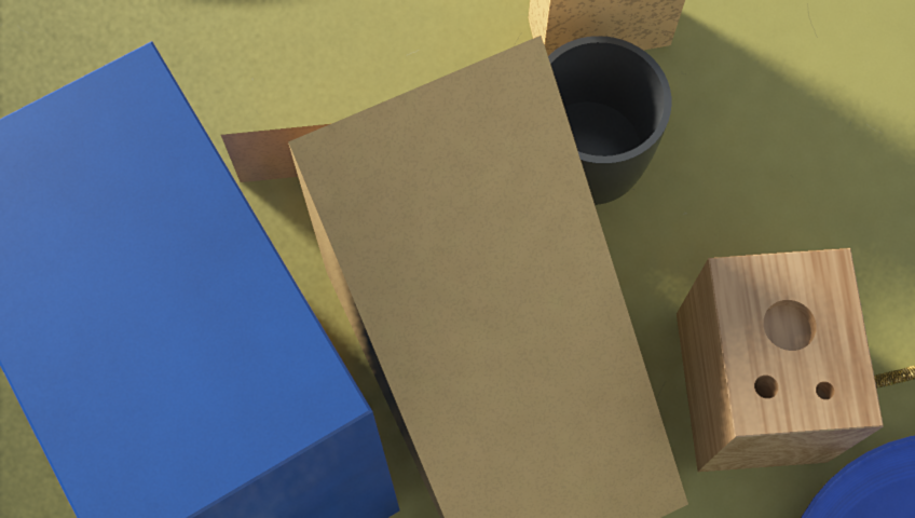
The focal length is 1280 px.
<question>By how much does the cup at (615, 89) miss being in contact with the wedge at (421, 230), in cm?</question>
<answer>~0.6 centimetres.</answer>
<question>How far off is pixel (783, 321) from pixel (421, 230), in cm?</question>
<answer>~14.6 centimetres.</answer>
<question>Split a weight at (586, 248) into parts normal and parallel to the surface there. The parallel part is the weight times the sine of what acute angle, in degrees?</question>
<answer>~42°.</answer>
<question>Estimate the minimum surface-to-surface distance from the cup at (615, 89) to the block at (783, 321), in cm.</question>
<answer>~5.6 centimetres.</answer>
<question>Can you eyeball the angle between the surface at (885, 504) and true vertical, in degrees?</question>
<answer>~90°.</answer>
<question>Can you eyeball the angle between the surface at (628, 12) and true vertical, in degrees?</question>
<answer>~0°.</answer>
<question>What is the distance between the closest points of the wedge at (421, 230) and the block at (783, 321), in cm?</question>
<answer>~1.0 centimetres.</answer>
